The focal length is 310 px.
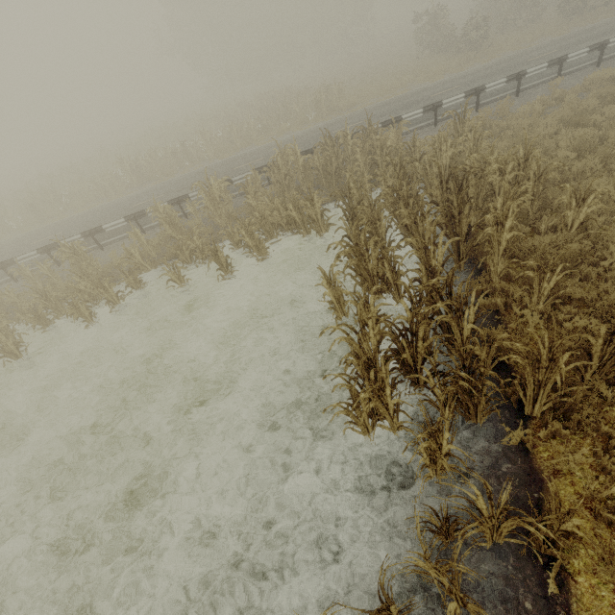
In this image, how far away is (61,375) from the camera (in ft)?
30.2

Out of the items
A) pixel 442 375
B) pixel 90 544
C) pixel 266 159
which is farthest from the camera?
pixel 266 159

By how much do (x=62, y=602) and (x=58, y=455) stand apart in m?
3.09

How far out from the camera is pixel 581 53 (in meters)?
13.9

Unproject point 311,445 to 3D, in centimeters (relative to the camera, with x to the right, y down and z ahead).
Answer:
(8, 240, 536)

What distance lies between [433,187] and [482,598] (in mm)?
9140

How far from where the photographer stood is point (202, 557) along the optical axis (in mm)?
4680

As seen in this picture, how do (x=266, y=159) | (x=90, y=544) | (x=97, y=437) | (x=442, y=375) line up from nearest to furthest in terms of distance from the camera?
(x=442, y=375) → (x=90, y=544) → (x=97, y=437) → (x=266, y=159)

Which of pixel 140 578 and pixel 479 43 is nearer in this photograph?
pixel 140 578

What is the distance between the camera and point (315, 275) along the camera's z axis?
30.1 feet

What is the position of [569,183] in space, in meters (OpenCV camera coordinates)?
(7.19, -3.42, 8.45)

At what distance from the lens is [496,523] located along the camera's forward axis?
3223 mm

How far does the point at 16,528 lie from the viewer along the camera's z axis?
599 cm

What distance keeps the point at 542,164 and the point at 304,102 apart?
19.5 m

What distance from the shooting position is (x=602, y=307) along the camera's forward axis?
17.2ft

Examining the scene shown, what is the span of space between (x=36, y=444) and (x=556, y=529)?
10.2 m

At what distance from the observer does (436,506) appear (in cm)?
411

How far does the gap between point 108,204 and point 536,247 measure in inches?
859

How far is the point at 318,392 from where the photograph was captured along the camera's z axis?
6.12 meters

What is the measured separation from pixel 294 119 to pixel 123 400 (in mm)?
22750

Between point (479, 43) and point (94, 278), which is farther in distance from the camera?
point (479, 43)

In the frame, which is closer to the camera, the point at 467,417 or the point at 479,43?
the point at 467,417
